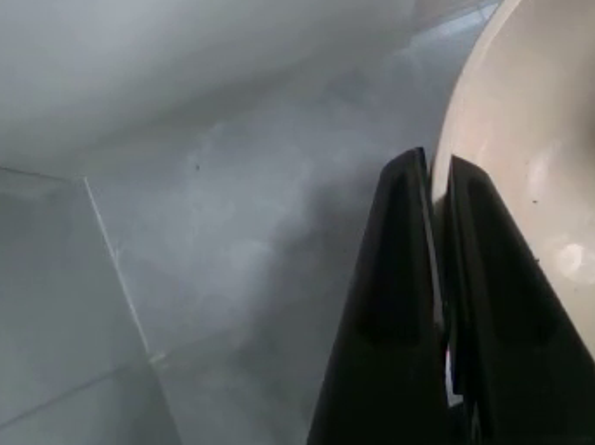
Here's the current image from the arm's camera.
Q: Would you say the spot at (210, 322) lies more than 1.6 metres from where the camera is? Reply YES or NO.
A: NO
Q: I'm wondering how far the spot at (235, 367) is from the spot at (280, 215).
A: 0.197 metres
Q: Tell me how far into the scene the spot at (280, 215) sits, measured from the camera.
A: 0.728 metres
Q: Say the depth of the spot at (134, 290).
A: 0.746 metres
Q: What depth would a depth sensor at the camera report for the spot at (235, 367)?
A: 0.729 metres
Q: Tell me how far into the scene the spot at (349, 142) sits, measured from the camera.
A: 0.721 metres
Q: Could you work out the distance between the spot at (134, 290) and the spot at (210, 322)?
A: 0.103 metres
